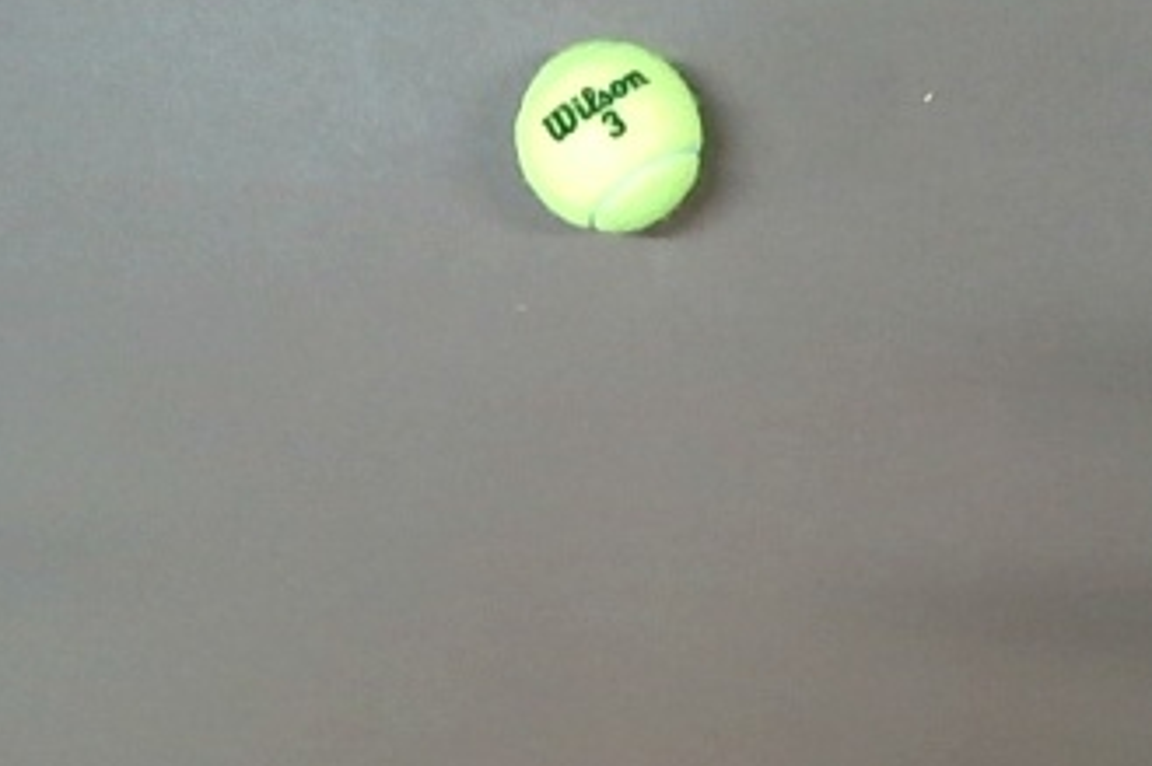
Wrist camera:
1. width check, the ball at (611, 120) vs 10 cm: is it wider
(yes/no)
no
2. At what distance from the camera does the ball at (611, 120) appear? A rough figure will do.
About 48 cm from the camera.
